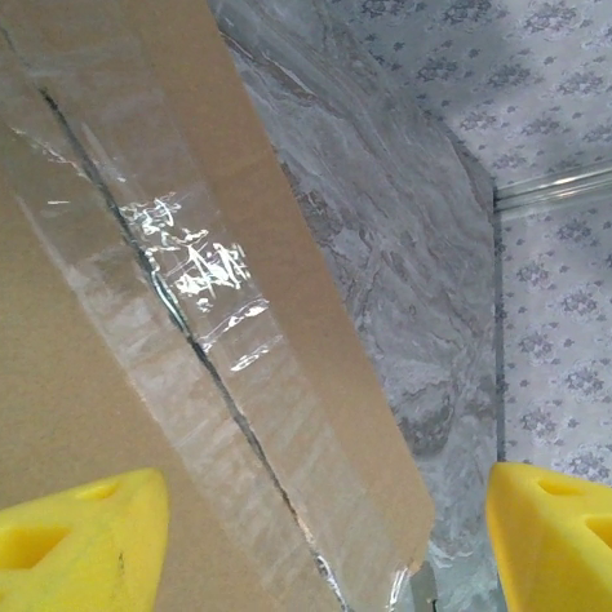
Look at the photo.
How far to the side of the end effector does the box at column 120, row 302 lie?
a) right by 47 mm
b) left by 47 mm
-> b
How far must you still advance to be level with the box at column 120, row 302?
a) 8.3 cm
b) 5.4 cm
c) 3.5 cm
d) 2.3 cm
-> c
